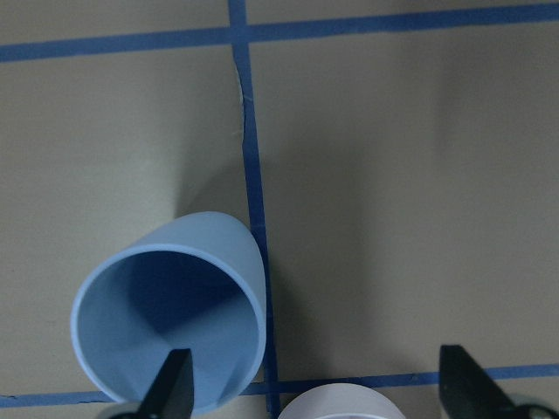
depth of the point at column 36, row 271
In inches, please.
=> 10.6
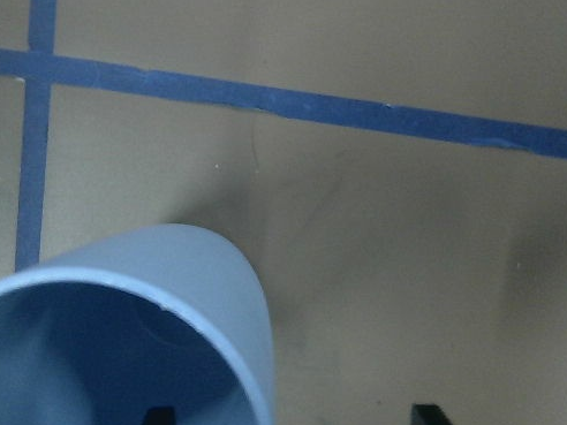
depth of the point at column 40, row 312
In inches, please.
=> 6.0
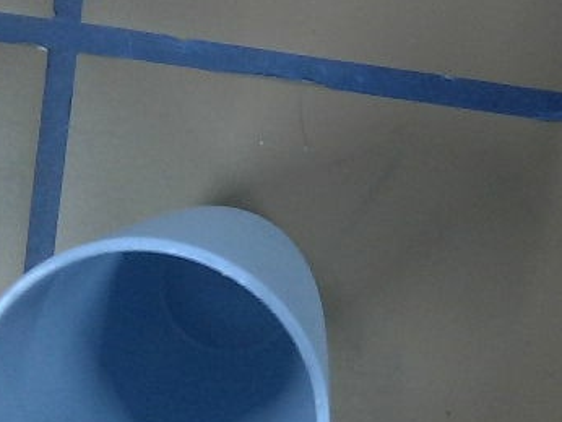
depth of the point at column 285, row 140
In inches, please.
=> 9.9
